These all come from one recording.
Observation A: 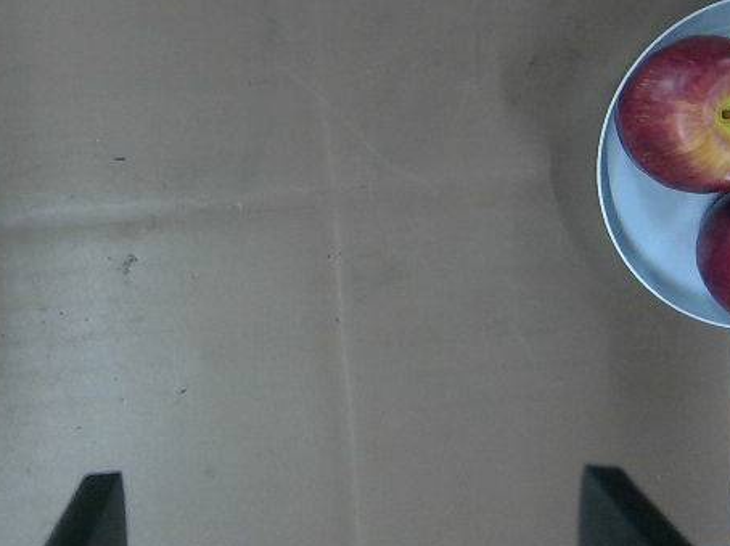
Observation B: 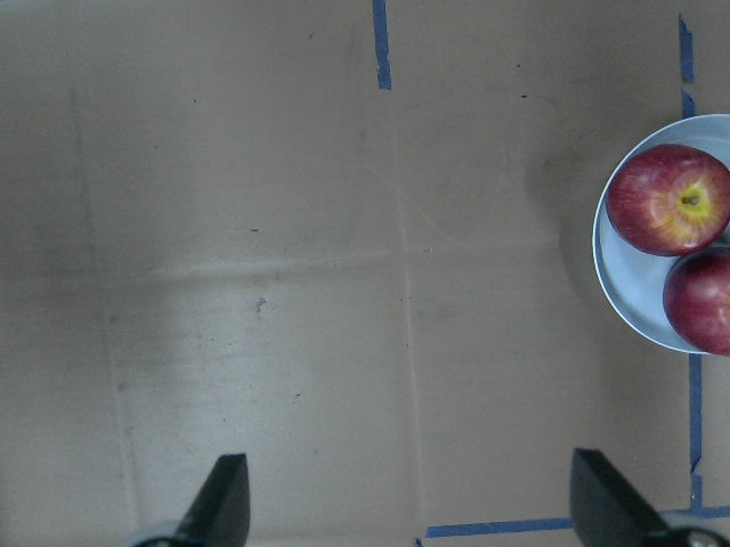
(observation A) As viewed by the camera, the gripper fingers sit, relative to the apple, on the left.
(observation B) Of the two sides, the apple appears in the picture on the right.
